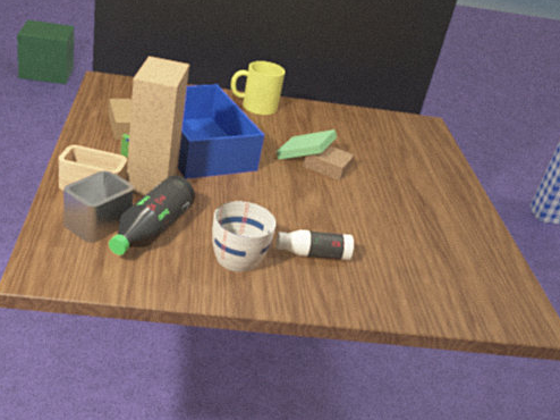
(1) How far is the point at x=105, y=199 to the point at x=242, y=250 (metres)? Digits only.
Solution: 0.242
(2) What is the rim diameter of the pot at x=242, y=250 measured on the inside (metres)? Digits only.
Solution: 0.100
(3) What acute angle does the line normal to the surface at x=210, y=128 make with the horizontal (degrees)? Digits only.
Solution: 90
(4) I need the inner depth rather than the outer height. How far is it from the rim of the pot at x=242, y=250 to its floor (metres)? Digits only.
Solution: 0.081
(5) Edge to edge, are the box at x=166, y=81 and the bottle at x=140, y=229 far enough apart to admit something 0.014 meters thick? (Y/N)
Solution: N
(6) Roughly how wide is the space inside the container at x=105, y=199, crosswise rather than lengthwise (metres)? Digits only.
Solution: 0.063
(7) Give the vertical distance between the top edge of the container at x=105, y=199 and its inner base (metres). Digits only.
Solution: 0.066
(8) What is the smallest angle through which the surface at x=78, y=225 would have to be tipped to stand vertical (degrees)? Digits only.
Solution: 0
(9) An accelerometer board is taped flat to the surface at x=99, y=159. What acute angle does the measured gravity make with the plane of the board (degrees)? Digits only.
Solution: 1
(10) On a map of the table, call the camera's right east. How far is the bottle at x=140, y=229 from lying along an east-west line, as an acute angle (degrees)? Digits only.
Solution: 68
